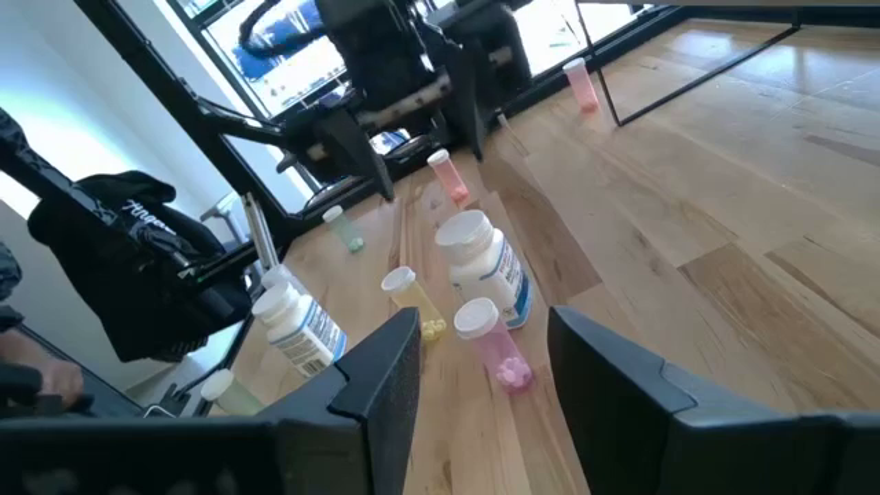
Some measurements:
### Reading this photo right to left, which comes first, the white bottle at <307, 336> or the pink bottle at <481, 327>?
The pink bottle

### If this shot were displayed unmirrored, unlike a selfie preview, is the white bottle at <307, 336> on the left or right of the pink bottle at <481, 327>?
Left

### If the arm drove the camera straight at either of the pink bottle at <481, 327> or the white bottle at <307, 336> at the same speed, which would leave less time to stop before impact?
The pink bottle

### With fake shallow focus locked on the nearest part of the scene, which of the white bottle at <307, 336> or the pink bottle at <481, 327> would look softer?
The white bottle

